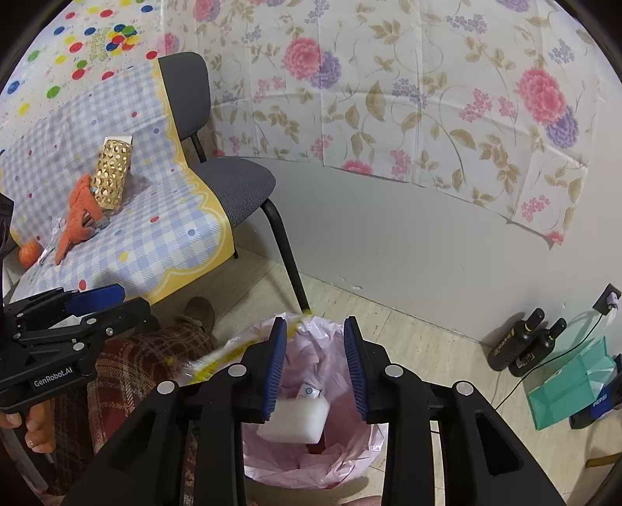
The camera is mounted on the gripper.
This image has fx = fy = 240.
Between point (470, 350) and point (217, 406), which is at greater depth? point (470, 350)
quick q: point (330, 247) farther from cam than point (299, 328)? yes
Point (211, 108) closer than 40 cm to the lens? no
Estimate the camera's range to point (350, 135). 46.5 cm
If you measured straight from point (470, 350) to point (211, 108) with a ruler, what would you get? 111.2 cm
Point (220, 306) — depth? 76.0 cm
